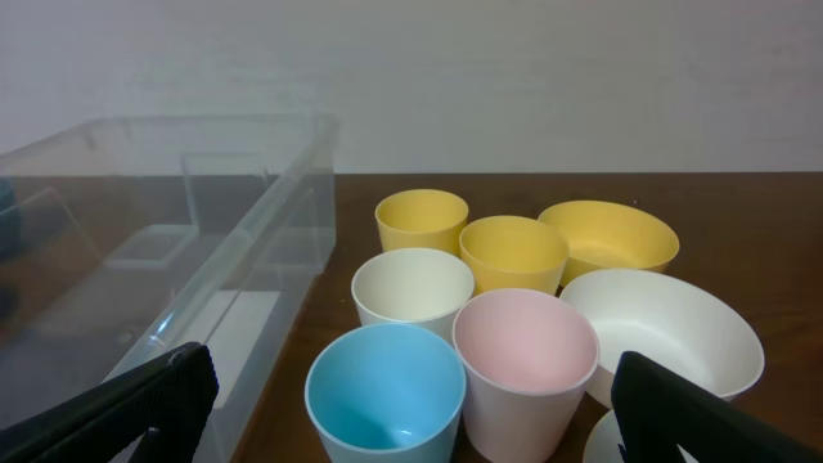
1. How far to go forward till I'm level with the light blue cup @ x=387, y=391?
4.5 in
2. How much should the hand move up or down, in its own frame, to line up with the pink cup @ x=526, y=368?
down: 4.7 in
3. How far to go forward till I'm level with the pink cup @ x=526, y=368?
5.2 in
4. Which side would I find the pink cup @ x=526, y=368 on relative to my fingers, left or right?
right
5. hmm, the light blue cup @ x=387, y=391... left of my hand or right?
left
